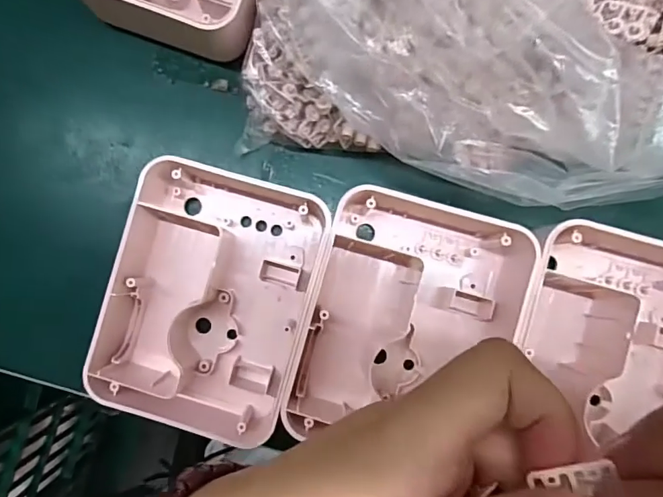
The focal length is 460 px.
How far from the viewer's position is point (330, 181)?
0.894 feet

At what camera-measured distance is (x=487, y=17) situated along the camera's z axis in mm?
222

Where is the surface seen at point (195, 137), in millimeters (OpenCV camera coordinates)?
(-81, -65, 265)

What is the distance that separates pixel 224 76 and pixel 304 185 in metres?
0.079

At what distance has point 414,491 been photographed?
4.33 inches

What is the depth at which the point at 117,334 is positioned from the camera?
0.784 ft

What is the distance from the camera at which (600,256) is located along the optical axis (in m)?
0.262

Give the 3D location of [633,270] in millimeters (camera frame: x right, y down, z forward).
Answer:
(160, 12, 266)

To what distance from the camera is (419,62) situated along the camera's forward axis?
0.229 m

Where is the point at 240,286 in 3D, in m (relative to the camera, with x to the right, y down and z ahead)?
(-0.053, 0.021, 0.257)

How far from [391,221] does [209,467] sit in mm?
161

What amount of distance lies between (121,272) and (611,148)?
0.224 meters

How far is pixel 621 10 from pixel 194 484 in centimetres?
27.2

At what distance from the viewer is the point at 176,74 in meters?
0.265

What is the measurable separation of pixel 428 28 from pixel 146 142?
165mm

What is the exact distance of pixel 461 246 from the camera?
263 mm

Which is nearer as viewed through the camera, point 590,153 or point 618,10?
point 590,153

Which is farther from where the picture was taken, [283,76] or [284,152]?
[284,152]

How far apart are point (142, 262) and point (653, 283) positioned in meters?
0.275

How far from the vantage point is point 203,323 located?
25.5cm
